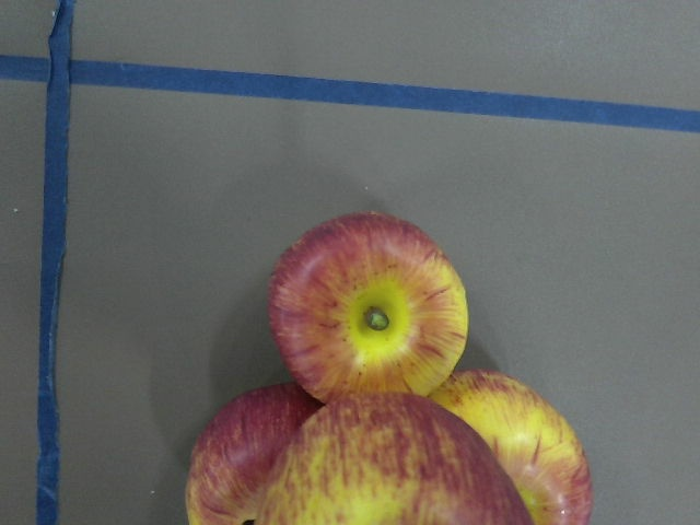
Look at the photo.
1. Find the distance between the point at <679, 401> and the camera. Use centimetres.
The depth is 22.7 cm.
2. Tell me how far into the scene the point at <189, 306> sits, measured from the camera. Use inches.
That's 8.3 in.
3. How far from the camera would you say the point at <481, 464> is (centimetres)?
Maybe 12.5 cm.
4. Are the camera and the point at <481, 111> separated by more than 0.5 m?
no
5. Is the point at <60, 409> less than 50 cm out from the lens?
yes
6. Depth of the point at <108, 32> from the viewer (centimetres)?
20.3 cm from the camera.
